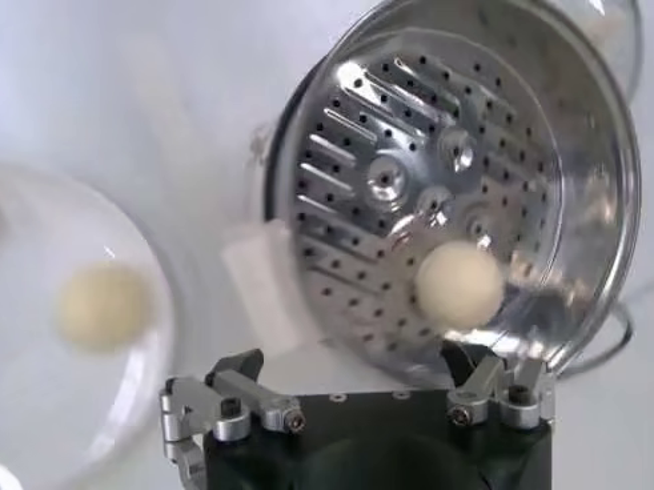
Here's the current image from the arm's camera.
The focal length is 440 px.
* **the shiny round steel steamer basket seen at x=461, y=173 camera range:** 0.387 m
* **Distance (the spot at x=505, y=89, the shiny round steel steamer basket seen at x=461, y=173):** 0.084 m
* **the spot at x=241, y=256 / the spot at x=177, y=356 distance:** 0.226 m
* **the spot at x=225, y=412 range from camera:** 0.148 m
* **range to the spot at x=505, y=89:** 0.388 m
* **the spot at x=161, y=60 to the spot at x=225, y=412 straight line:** 0.408 m
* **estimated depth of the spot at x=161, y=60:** 0.448 m
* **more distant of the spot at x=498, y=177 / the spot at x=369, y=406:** the spot at x=498, y=177
